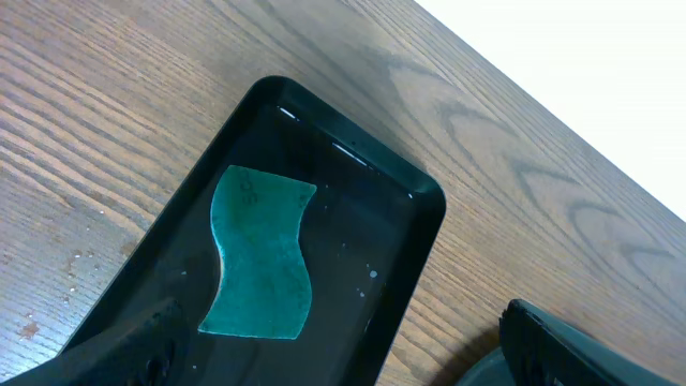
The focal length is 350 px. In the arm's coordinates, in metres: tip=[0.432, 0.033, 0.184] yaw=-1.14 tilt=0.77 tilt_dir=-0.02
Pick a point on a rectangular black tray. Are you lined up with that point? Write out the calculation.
Rectangular black tray: pixel (413, 232)
Spot straight below the gripper: (254, 288)
Error right in the image ≈ 0.140 m
Error up in the image ≈ 0.048 m
Image right, in the arm's axes = (cos(yaw), sin(yaw)) = (cos(-1.14), sin(-1.14)) = (0.418, -0.909)
Image up, in the arm's axes = (-sin(yaw), cos(yaw)) = (0.909, 0.418)
Move = error right * image right + error up * image up = 0.140 * (0.418, -0.909) + 0.048 * (0.909, 0.418) = (0.102, -0.107) m
Target = tip + move = (0.432, 0.033) + (0.102, -0.107) = (0.534, -0.074) m
Distance to move = sqrt(0.102^2 + (-0.107)^2) = 0.148 m
Lined up (within 0.02 m)? 0.148 >= 0.02, so no
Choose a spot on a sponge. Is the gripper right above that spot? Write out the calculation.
Sponge: pixel (261, 257)
Spot straight below the gripper: (254, 288)
Error right in the image ≈ 0.003 m
Error up in the image ≈ 0.021 m
Image right, in the arm's axes = (cos(yaw), sin(yaw)) = (cos(-1.14), sin(-1.14)) = (0.418, -0.909)
Image up, in the arm's axes = (-sin(yaw), cos(yaw)) = (0.909, 0.418)
Move = error right * image right + error up * image up = 0.003 * (0.418, -0.909) + 0.021 * (0.909, 0.418) = (0.020, 0.006) m
Target = tip + move = (0.432, 0.033) + (0.020, 0.006) = (0.452, 0.039) m
Distance to move = sqrt(0.020^2 + 0.006^2) = 0.021 m
Lined up (within 0.02 m)? 0.021 >= 0.02, so no
